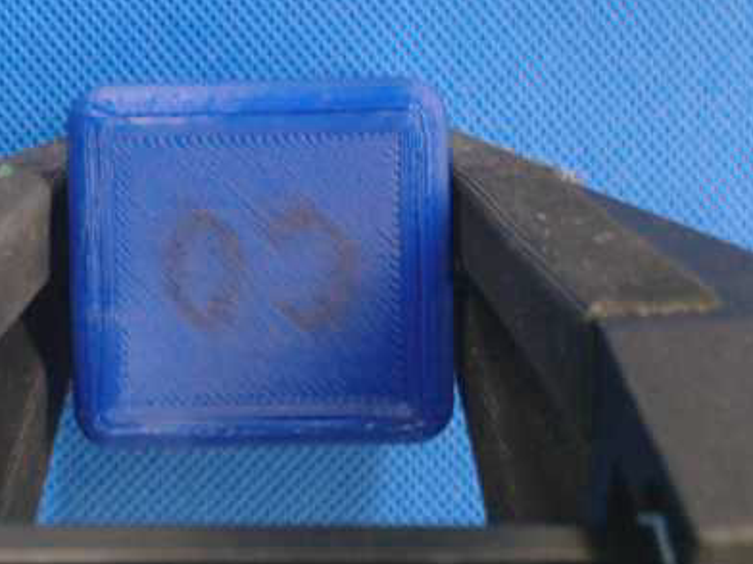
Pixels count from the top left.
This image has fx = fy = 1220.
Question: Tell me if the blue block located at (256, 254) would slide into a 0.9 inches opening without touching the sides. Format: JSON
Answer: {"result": false}

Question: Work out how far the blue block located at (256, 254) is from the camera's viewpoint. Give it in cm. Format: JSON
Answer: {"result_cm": 13.3}

